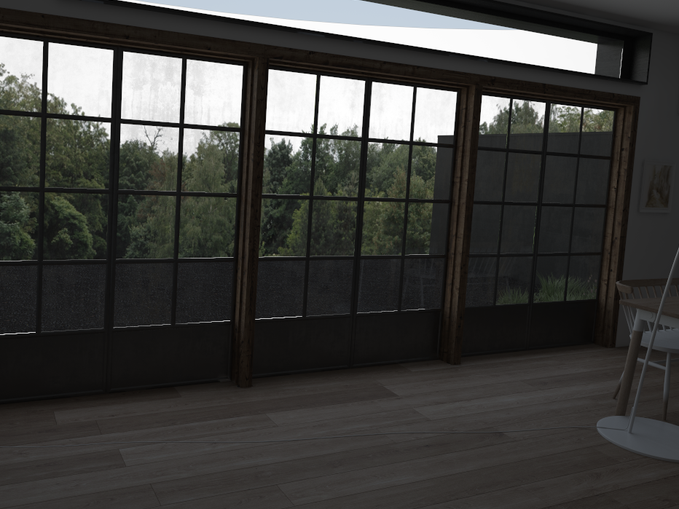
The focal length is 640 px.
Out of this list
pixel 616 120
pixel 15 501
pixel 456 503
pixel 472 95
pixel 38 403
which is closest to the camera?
pixel 15 501

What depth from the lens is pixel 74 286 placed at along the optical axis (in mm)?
3810

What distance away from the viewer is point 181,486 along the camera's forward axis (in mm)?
2986

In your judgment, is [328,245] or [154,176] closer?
[154,176]

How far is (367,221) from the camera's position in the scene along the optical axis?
15.7 ft

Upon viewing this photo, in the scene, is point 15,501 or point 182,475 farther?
point 182,475

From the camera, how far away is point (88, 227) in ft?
12.4

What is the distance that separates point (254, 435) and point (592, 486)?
68.2 inches

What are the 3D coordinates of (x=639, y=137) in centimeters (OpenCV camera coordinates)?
(265, -105, 586)

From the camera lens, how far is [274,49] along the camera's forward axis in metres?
4.05

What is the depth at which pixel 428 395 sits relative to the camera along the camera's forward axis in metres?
4.46

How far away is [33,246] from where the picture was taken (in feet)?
12.0

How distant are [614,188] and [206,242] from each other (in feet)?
12.5

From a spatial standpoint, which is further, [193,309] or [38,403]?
[193,309]

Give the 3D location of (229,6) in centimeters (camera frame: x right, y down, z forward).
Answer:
(-71, -158, 399)

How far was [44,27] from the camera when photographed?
337 cm

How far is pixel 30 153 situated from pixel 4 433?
155 cm

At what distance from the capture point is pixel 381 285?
16.1ft

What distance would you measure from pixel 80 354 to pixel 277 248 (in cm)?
144

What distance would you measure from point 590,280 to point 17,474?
4926mm

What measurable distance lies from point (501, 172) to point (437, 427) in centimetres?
232

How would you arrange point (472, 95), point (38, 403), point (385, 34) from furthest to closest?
point (472, 95), point (385, 34), point (38, 403)

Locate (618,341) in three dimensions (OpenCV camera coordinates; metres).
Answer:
(2.53, 0.79, 6.12)
